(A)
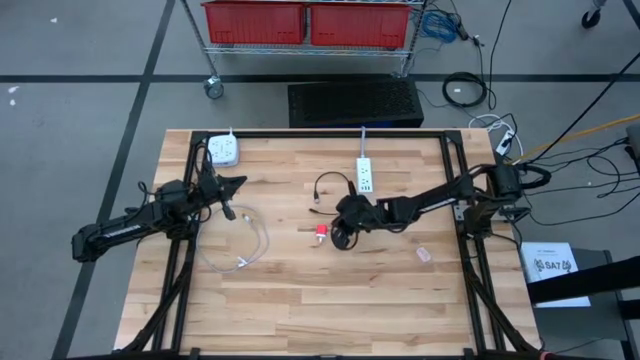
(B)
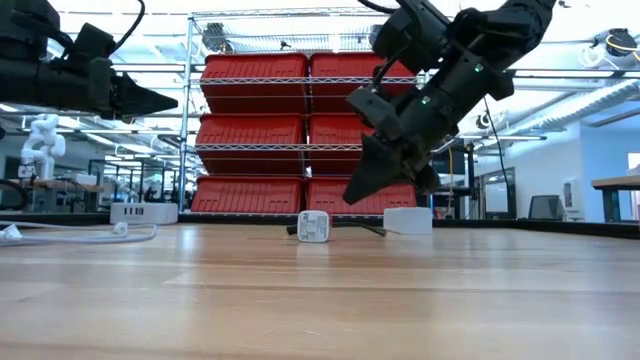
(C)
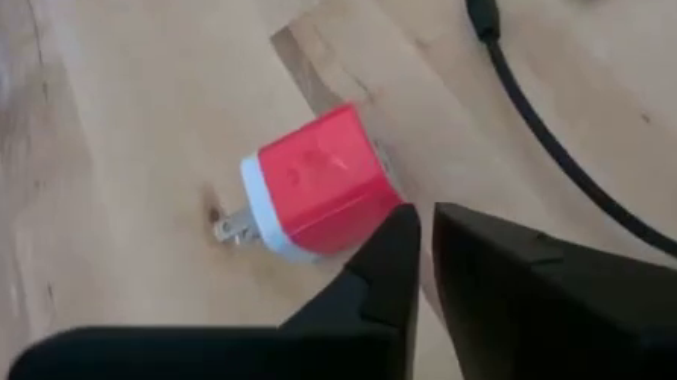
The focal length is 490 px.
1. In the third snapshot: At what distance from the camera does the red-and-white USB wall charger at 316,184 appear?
0.135 m
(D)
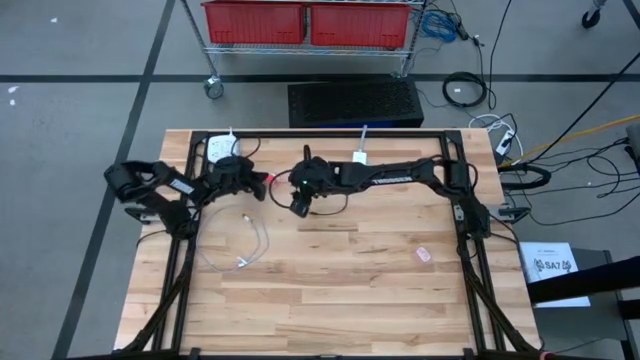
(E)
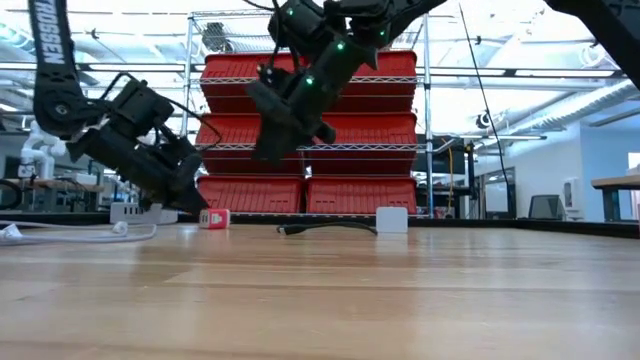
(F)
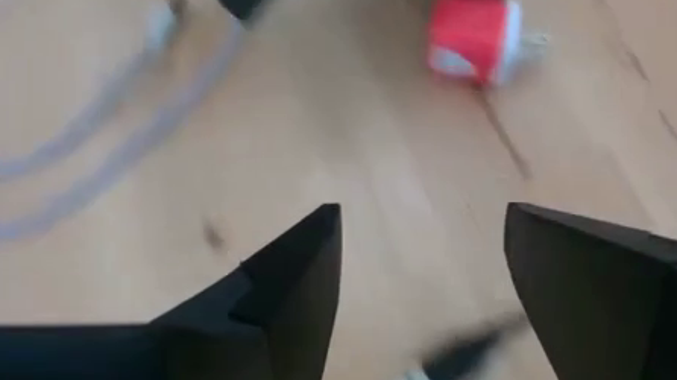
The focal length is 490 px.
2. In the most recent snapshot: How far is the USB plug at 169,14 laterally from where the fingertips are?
Left: 0.118 m
